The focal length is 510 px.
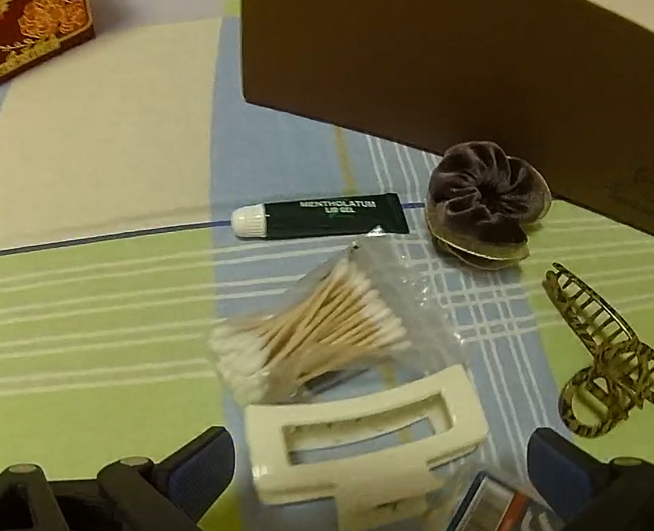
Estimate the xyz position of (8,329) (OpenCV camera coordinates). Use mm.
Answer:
(-152, 27, 209)

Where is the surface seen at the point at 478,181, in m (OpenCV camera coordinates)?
(0.069, -0.040, 0.229)

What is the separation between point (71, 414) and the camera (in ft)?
0.63

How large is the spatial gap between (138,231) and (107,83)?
120 mm

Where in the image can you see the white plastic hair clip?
(365, 439)

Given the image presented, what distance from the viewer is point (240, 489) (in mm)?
184

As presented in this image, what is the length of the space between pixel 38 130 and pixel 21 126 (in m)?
0.02

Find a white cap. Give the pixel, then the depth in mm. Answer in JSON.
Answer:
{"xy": [249, 221], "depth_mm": 235}

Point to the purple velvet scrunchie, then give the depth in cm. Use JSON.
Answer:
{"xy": [486, 195], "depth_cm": 23.4}

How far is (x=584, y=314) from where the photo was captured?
0.23 meters

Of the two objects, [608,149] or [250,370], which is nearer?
[250,370]

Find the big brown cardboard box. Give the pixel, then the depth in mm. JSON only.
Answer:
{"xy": [533, 77], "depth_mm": 213}

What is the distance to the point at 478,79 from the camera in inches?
8.88

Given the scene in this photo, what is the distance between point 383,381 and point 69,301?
0.489 feet

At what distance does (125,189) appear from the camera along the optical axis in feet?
0.83

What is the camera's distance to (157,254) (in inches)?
9.26

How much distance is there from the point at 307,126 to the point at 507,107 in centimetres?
10.9

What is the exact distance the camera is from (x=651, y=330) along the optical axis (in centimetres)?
23.4

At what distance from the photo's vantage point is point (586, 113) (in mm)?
218

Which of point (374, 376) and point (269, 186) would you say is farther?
point (269, 186)

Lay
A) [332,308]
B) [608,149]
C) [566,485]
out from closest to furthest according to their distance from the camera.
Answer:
1. [566,485]
2. [332,308]
3. [608,149]
